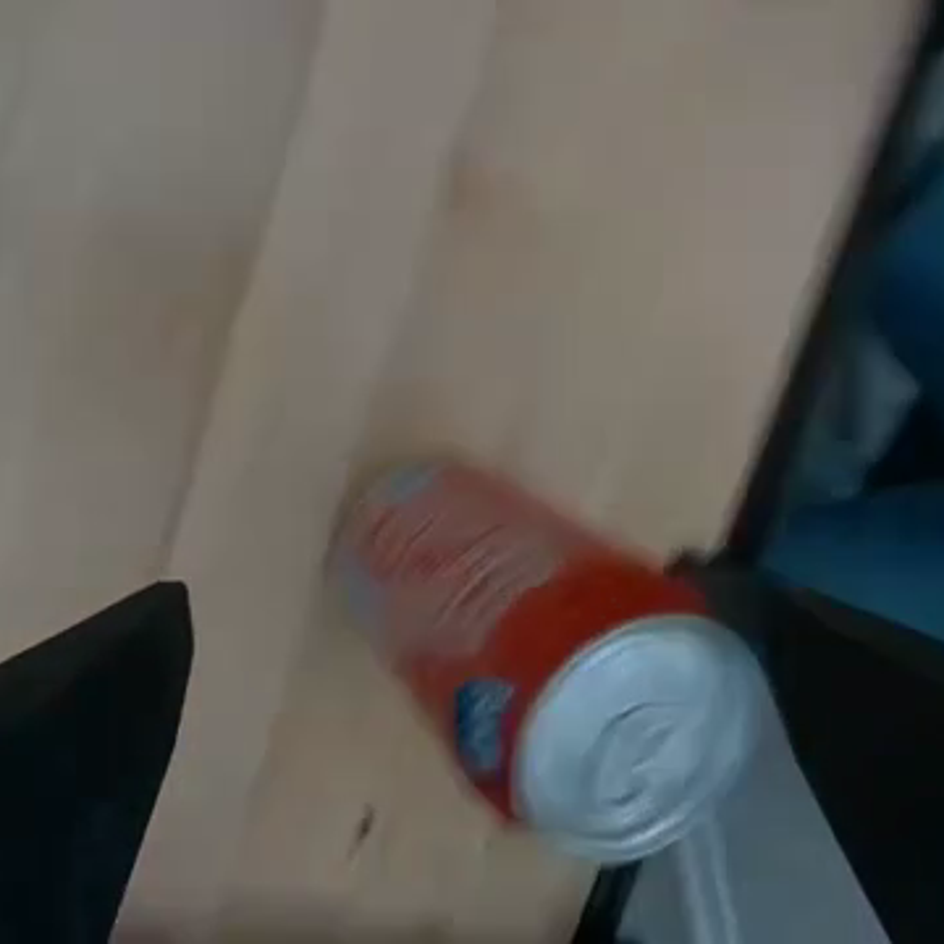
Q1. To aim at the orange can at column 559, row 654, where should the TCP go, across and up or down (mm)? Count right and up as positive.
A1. 18, -34

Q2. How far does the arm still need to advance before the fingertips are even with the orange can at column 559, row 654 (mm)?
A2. 49

